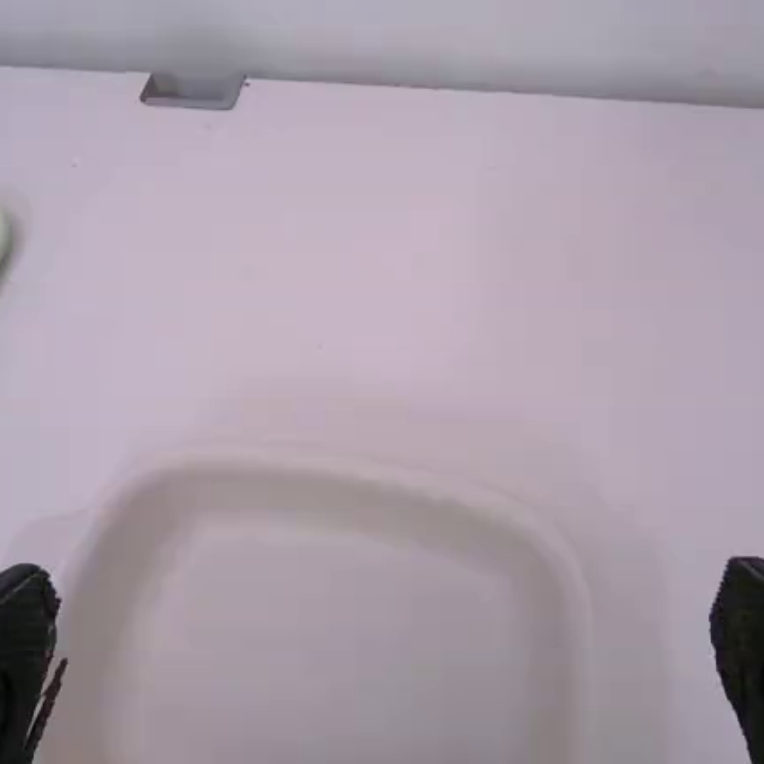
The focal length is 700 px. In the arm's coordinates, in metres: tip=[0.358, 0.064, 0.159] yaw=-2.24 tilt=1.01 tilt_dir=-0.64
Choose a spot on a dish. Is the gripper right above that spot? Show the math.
Dish: at (331, 606)
Where the gripper would land: (422, 711)
Error right in the picture ≈ -0.035 m
Error up in the picture ≈ 0.038 m
Picture right, in the arm's axes = (cos(yaw), sin(yaw)) = (cos(-2.24), sin(-2.24)) = (-0.620, -0.784)
Picture up, in the arm's axes = (-sin(yaw), cos(yaw)) = (0.784, -0.620)
Move = error right · picture right + error up · picture up = -0.035 · (-0.620, -0.784) + 0.038 · (0.784, -0.620) = (0.051, 0.004) m
New position = tip + move = (0.358, 0.064) + (0.051, 0.004) = (0.409, 0.068) m
Distance to move = √(0.051² + 0.004²) = 0.051 m
Lined up (within 0.02 m)? 0.051 ≥ 0.02, so no
